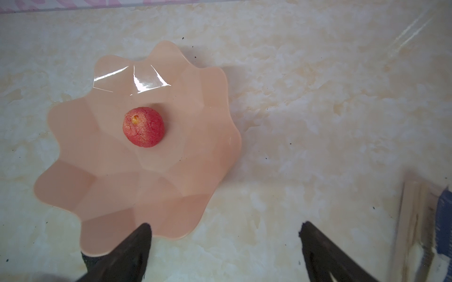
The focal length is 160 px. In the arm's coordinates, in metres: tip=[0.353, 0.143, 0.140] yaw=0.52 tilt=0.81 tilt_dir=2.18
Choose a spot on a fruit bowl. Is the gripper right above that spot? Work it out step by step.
Fruit bowl: pixel (123, 184)
Going straight down, the gripper lands at: (232, 213)
Error right in the picture ≈ -0.150 m
Error up in the picture ≈ 0.036 m
Picture right, in the arm's axes = (cos(yaw), sin(yaw)) = (cos(0.52), sin(0.52)) = (0.868, 0.497)
Picture up, in the arm's axes = (-sin(yaw), cos(yaw)) = (-0.497, 0.868)
Move = error right · picture right + error up · picture up = -0.150 · (0.868, 0.497) + 0.036 · (-0.497, 0.868) = (-0.148, -0.043) m
Goal = tip + move = (0.353, 0.143) + (-0.148, -0.043) = (0.205, 0.100) m
Distance to move = √((-0.148)² + (-0.043)²) = 0.154 m
Lined up (within 0.02 m)? 0.154 ≥ 0.02, so no
